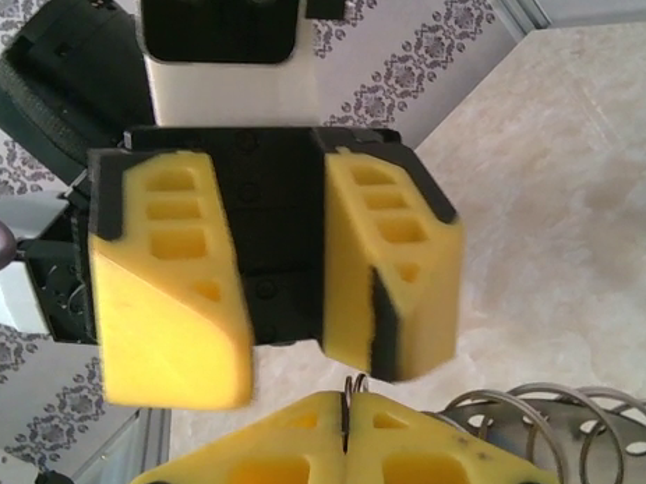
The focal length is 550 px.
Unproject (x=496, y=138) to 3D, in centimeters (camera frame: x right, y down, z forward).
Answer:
(19.3, -11.5, 59.8)

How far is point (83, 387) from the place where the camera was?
0.794m

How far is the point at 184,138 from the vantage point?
151mm

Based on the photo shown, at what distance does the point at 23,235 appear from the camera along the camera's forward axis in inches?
10.63

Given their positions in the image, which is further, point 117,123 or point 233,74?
point 117,123

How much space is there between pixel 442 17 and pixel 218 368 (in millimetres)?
754

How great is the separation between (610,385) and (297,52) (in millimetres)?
270

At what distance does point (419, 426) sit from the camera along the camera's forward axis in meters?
0.078

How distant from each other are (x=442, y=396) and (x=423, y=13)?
1.791 ft

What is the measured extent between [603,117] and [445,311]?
448 millimetres

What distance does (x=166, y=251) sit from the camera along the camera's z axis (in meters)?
0.107

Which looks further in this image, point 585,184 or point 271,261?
point 585,184

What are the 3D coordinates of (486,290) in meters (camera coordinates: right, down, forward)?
(0.133, 0.039, 0.443)

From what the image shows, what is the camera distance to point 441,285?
0.364ft

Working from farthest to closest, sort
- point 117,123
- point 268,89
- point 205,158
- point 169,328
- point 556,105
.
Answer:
point 556,105, point 117,123, point 268,89, point 205,158, point 169,328

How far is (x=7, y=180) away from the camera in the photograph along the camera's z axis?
691 mm

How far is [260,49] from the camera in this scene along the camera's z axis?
0.150 meters

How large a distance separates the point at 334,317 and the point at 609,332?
0.863 ft

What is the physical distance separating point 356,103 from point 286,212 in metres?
0.622

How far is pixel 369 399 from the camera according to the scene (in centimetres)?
8.8

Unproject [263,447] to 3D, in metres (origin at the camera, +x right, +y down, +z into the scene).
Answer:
(-0.008, 0.027, 0.074)

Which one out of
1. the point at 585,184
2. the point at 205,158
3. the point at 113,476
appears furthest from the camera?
the point at 113,476

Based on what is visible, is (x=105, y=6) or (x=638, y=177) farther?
(x=638, y=177)
